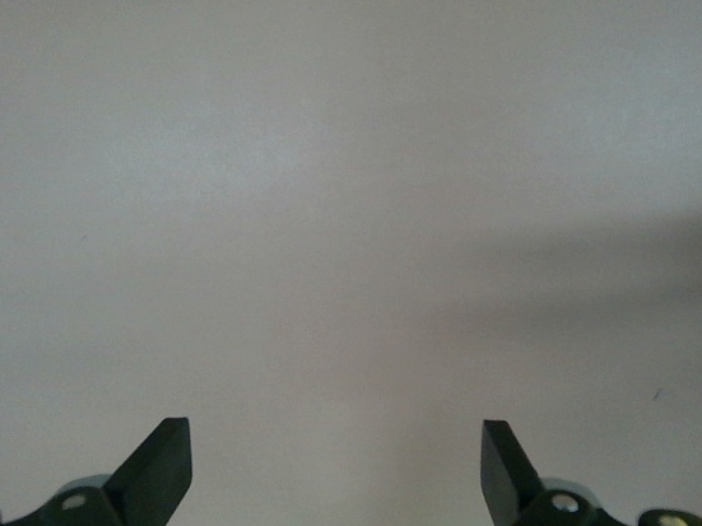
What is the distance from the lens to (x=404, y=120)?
58.7cm

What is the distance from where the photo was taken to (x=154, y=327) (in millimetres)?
648

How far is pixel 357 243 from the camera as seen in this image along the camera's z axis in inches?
24.14

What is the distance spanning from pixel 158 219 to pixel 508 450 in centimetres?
58.3

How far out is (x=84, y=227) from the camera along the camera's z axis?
24.97 inches

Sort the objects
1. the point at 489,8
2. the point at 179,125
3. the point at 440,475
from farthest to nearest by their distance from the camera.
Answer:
the point at 440,475
the point at 179,125
the point at 489,8

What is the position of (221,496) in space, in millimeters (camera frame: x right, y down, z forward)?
(-177, 319, 677)

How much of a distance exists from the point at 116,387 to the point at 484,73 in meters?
0.617

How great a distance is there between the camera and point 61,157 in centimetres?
62.3

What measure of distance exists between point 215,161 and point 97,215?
16.9 cm

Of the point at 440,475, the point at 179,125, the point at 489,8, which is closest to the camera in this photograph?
the point at 489,8

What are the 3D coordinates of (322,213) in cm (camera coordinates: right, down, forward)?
(-3.4, -6.1, 61.0)

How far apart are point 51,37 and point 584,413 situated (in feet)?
2.658

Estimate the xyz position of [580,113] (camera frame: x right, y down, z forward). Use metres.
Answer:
(0.271, -0.176, 0.572)

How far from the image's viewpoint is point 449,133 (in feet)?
1.921

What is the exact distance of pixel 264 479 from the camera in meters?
0.669

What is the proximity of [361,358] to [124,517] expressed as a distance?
526mm

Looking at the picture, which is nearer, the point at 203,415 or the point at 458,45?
the point at 458,45

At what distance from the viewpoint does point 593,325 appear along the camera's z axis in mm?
608

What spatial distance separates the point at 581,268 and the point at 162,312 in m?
0.533

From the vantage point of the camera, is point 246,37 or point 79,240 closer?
point 246,37

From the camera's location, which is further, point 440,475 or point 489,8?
point 440,475

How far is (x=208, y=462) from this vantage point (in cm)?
67.1
